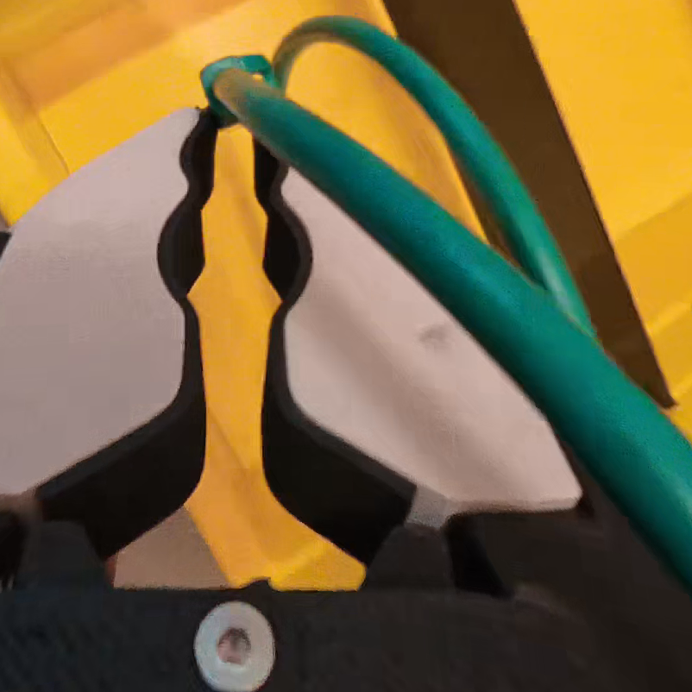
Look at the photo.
* **nearer to lens (the spot at (199,288) / the spot at (316,135)):** The spot at (316,135).
* **the spot at (349,327) depth (from camera):** 85 mm.
* **depth difference (the spot at (191,541) farther than the spot at (473,98)):** 72 mm.
* **distance the spot at (349,327) to the spot at (473,98):** 171 mm.
* **the spot at (188,641) / the spot at (199,288) distance:** 212 mm.
* **camera depth of the spot at (680,351):** 266 mm.
* **distance from the spot at (680,351) to the spot at (191,541):** 194 mm.
